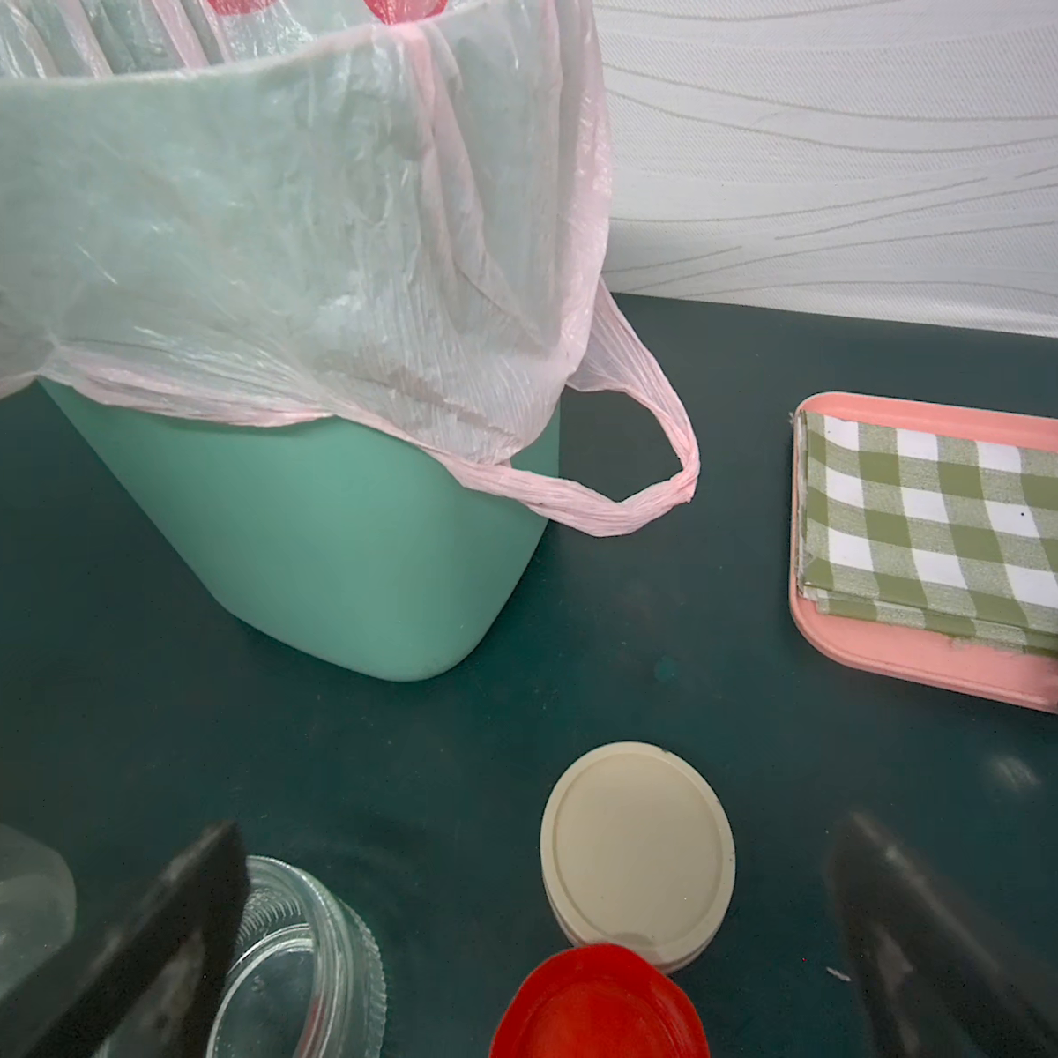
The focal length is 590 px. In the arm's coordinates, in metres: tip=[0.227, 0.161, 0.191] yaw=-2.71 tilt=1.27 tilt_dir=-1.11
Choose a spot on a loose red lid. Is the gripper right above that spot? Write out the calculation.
Loose red lid: pixel (598, 1008)
Spot straight below the gripper: (568, 1031)
Error right in the picture ≈ 0.011 m
Error up in the picture ≈ 0.006 m
Picture right, in the arm's axes = (cos(yaw), sin(yaw)) = (cos(-2.71), sin(-2.71)) = (-0.908, -0.418)
Picture up, in the arm's axes = (-sin(yaw), cos(yaw)) = (0.418, -0.908)
Move = error right × picture right + error up × picture up = 0.011 × (-0.908, -0.418) + 0.006 × (0.418, -0.908) = (-0.007, -0.010) m
Goal = tip + move = (0.227, 0.161) + (-0.007, -0.010) = (0.220, 0.151) m
Distance to move = √((-0.007)² + (-0.010)²) = 0.012 m
Lined up (within 0.02 m)? 0.012 < 0.02, so yes
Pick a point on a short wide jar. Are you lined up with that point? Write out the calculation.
Short wide jar: pixel (298, 970)
Spot straight below the gripper: (568, 1031)
Error right in the picture ≈ -0.108 m
Error up in the picture ≈ 0.020 m
Picture right, in the arm's axes = (cos(yaw), sin(yaw)) = (cos(-2.71), sin(-2.71)) = (-0.908, -0.418)
Picture up, in the arm's axes = (-sin(yaw), cos(yaw)) = (0.418, -0.908)
Move = error right × picture right + error up × picture up = -0.108 × (-0.908, -0.418) + 0.020 × (0.418, -0.908) = (0.106, 0.027) m
Goal = tip + move = (0.227, 0.161) + (0.106, 0.027) = (0.333, 0.188) m
Distance to move = √(0.106² + 0.027²) = 0.109 m
Lined up (within 0.02 m)? 0.109 ≥ 0.02, so no
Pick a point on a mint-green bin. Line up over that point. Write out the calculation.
Mint-green bin: pixel (324, 551)
Spot straight below the gripper: (568, 1031)
Error right in the picture ≈ -0.094 m
Error up in the picture ≈ 0.135 m
Picture right, in the arm's axes = (cos(yaw), sin(yaw)) = (cos(-2.71), sin(-2.71)) = (-0.908, -0.418)
Picture up, in the arm's axes = (-sin(yaw), cos(yaw)) = (0.418, -0.908)
Move = error right × picture right + error up × picture up = -0.094 × (-0.908, -0.418) + 0.135 × (0.418, -0.908) = (0.142, -0.083) m
Goal = tip + move = (0.227, 0.161) + (0.142, -0.083) = (0.369, 0.078) m
Distance to move = √(0.142² + (-0.083)²) = 0.164 m
Lined up already (within 0.02 m)? 0.164 ≥ 0.02, so no
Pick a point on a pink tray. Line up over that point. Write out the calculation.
Pink tray: pixel (853, 640)
Spot straight below the gripper: (568, 1031)
Error right in the picture ≈ 0.158 m
Error up in the picture ≈ 0.156 m
Picture right, in the arm's axes = (cos(yaw), sin(yaw)) = (cos(-2.71), sin(-2.71)) = (-0.908, -0.418)
Picture up, in the arm's axes = (-sin(yaw), cos(yaw)) = (0.418, -0.908)
Move = error right × picture right + error up × picture up = 0.158 × (-0.908, -0.418) + 0.156 × (0.418, -0.908) = (-0.078, -0.208) m
Goal = tip + move = (0.227, 0.161) + (-0.078, -0.208) = (0.149, -0.047) m
Distance to move = √((-0.078)² + (-0.208)²) = 0.222 m
Lined up already (within 0.02 m)? 0.222 ≥ 0.02, so no
